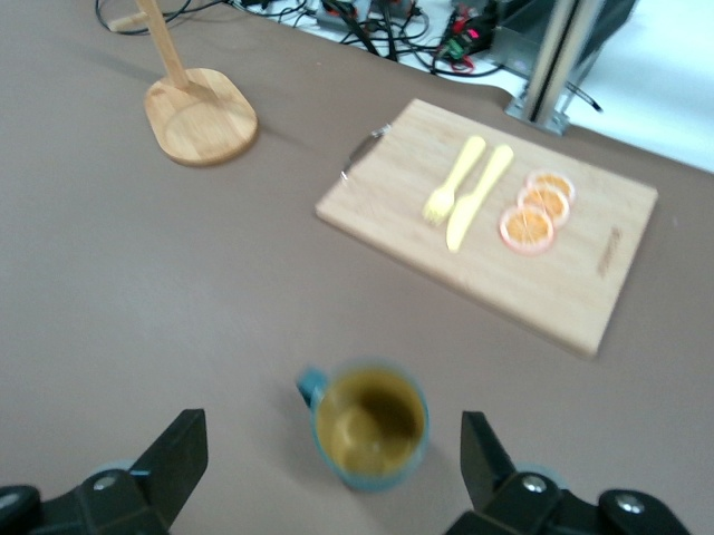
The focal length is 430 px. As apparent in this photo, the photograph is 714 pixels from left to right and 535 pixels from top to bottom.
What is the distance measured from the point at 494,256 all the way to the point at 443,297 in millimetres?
71

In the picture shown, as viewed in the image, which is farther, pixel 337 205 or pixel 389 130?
pixel 389 130

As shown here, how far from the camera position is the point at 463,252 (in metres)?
0.47

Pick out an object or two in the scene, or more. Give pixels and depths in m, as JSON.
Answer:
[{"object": "cup", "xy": [370, 424], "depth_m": 0.374}]

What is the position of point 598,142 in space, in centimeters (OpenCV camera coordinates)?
(31.7, -17.4, 57.1)

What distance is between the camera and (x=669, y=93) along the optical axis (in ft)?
2.10

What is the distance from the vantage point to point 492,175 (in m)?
0.52

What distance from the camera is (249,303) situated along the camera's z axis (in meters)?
0.46

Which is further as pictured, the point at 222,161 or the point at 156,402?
the point at 222,161

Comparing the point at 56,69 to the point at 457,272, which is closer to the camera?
the point at 457,272

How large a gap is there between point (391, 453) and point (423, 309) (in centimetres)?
14.6

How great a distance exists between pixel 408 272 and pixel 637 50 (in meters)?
0.58

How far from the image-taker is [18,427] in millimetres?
392

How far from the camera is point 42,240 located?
1.668 feet

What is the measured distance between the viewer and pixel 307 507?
35.3cm

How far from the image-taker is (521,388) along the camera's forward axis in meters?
0.40

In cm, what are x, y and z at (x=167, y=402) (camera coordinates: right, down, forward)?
(-18.0, 12.2, 40.1)

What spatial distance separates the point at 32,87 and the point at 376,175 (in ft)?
1.88
